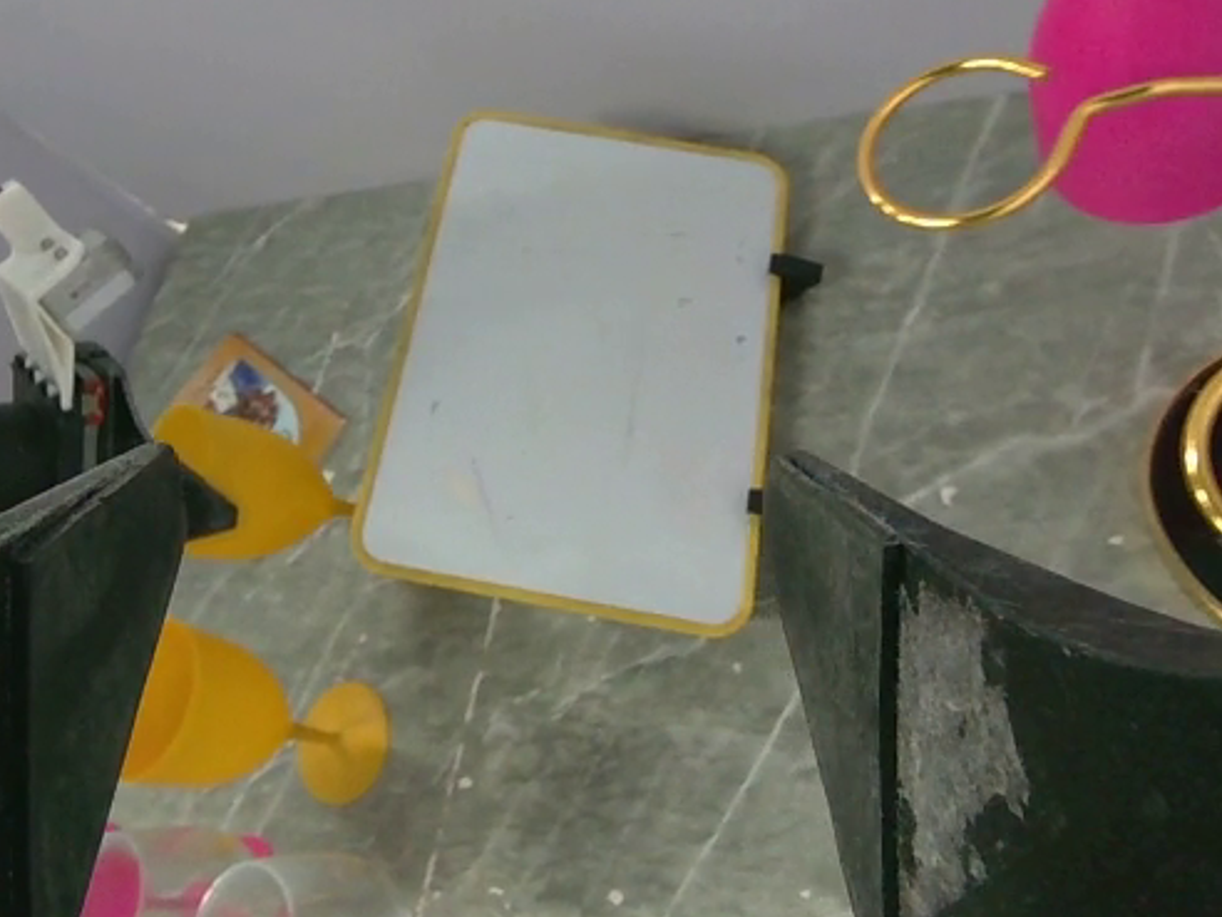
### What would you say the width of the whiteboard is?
Approximately 20.7 centimetres.

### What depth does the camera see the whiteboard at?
Approximately 53.8 centimetres.

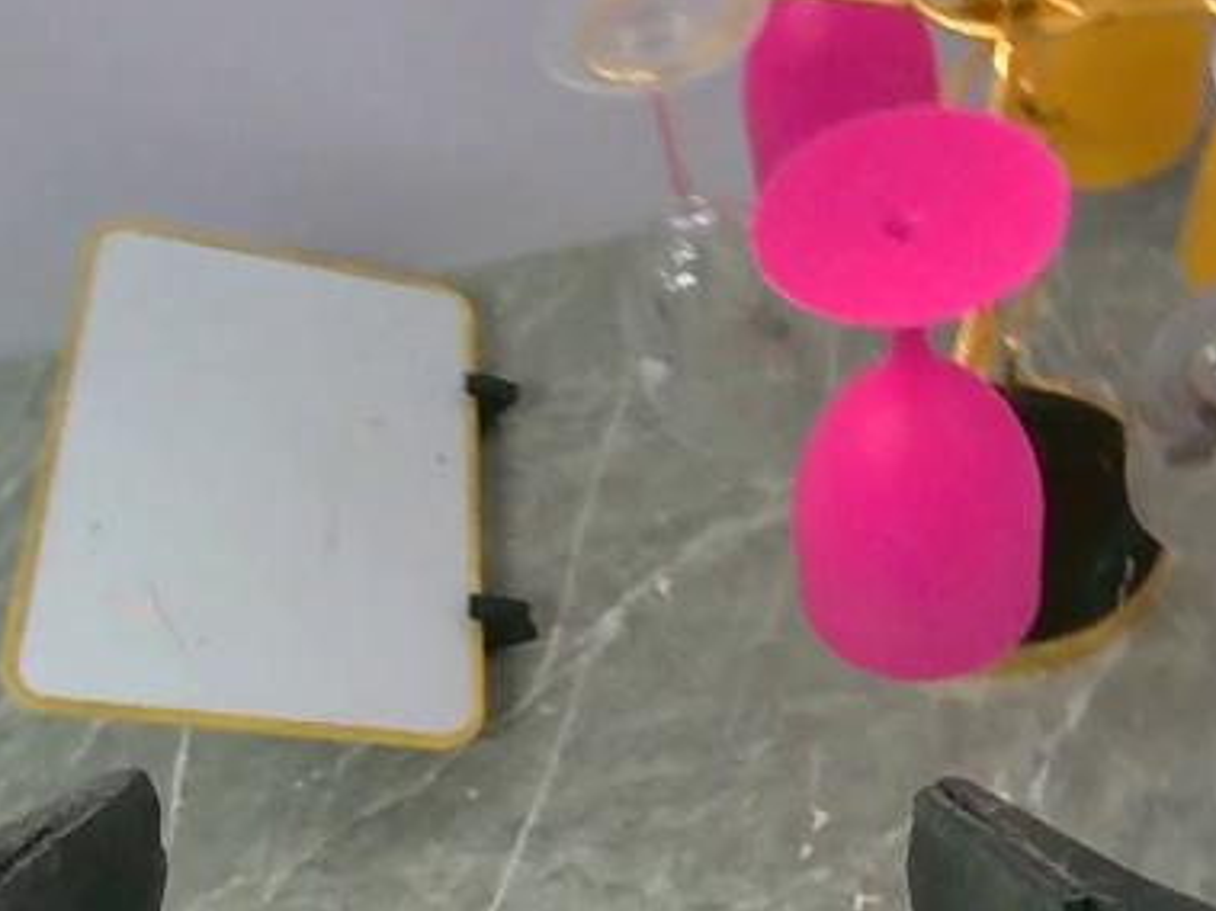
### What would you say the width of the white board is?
Approximately 20.8 centimetres.

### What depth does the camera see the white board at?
Approximately 61.3 centimetres.

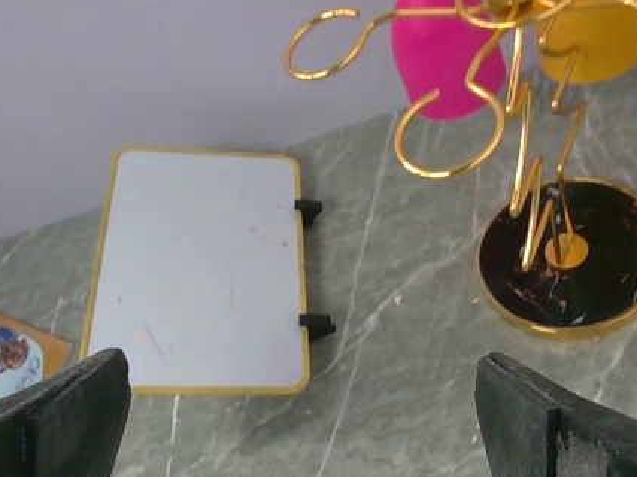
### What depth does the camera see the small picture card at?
Approximately 79.1 centimetres.

